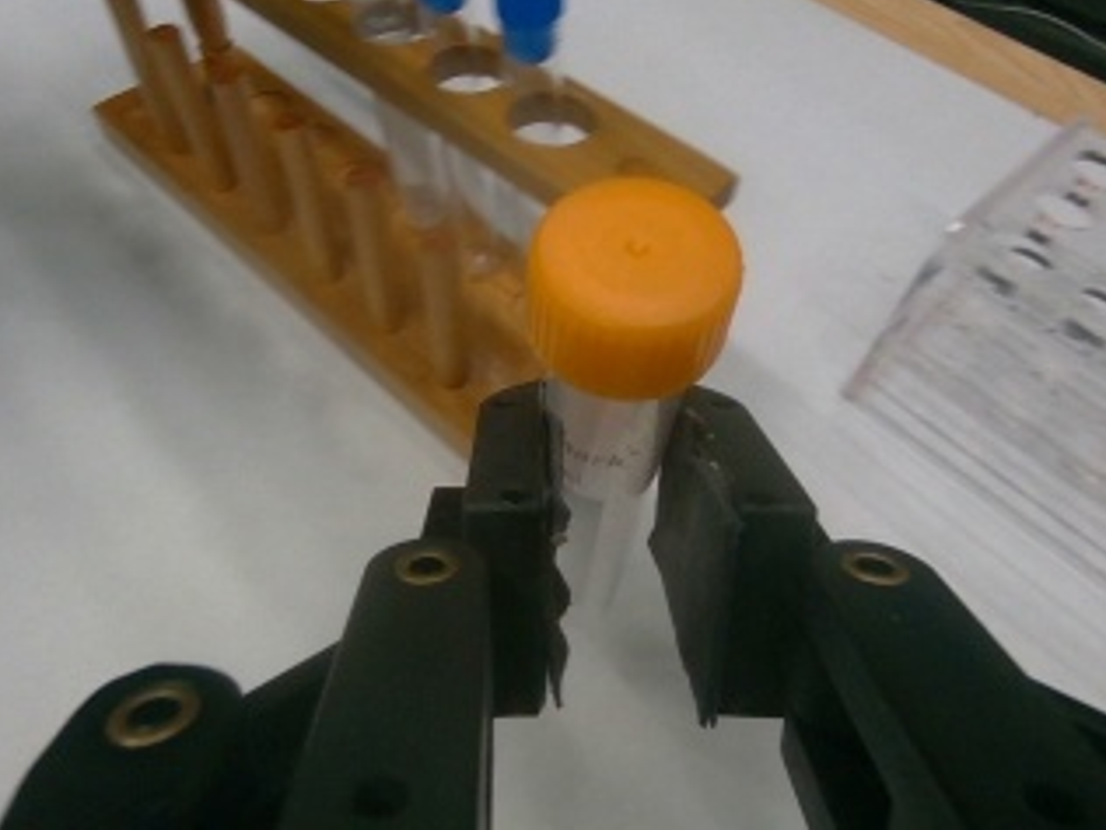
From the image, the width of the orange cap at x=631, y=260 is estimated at 0.016 m.
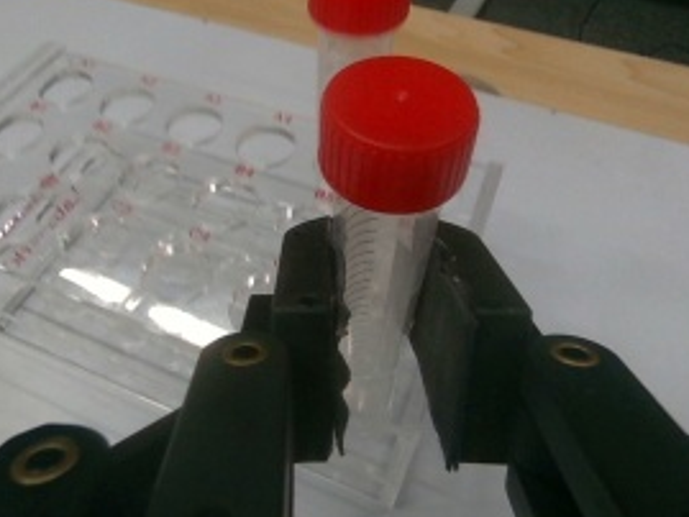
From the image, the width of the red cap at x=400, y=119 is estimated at 0.016 m.
